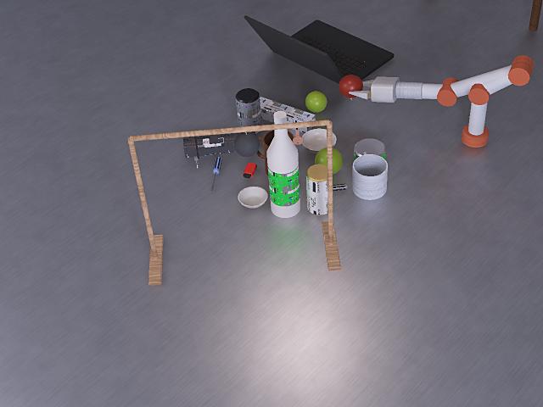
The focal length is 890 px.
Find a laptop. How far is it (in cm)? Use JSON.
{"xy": [328, 41], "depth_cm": 280.4}
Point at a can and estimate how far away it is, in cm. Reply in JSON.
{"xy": [249, 108], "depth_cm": 242.9}
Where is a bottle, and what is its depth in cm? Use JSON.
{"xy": [283, 172], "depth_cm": 214.7}
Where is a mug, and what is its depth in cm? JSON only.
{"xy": [370, 176], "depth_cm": 223.0}
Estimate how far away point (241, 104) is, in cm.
242.7
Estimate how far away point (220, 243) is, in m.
2.199
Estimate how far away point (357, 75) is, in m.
2.663
